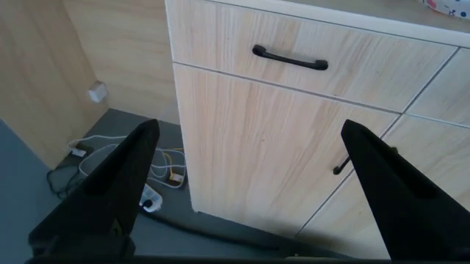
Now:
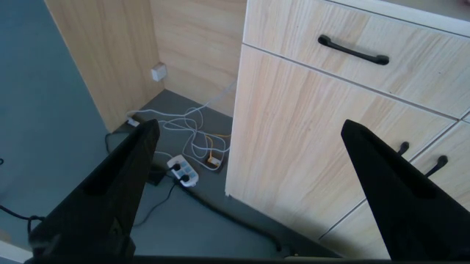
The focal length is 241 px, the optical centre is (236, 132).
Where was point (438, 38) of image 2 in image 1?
[370, 38]
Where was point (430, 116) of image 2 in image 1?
[376, 114]
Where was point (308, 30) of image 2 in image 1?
[240, 41]
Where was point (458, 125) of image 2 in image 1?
[402, 119]
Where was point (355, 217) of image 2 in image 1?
[323, 213]
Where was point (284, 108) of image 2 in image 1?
[233, 122]
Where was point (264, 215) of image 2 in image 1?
[238, 224]
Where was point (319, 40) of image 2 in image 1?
[254, 51]
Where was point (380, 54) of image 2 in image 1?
[318, 59]
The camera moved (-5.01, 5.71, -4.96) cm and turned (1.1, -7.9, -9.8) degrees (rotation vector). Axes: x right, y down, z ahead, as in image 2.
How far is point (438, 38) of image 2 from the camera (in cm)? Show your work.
Same point in image 1: (370, 38)
Lens distortion: small
Corrected for the turn = (370, 38) rotated by (-1.1, 7.9, 9.8) degrees = (432, 64)
Shift in y = 64 - 38 = 26 px
Pixels from centre = 64 - 132 = -68 px
Depth = (focal length * move down - pixels from centre * move ahead) / shift = (241 * 5.71 - (-68) * (-4.96)) / 26 = (1376.11 - 337.28) / 26 = 1038.83 / 26 = 40.0 cm
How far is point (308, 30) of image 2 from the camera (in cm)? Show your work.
Same point in image 1: (240, 41)
Lens distortion: small
Corrected for the turn = (240, 41) rotated by (-1.1, 7.9, 9.8) degrees = (289, 50)
Shift in y = 50 - 30 = 20 px
Pixels from centre = 50 - 132 = -82 px
Depth = (focal length * move down - pixels from centre * move ahead) / shift = (241 * 5.71 - (-82) * (-4.96)) / 20 = (1376.11 - 406.72) / 20 = 969.39 / 20 = 48.5 cm
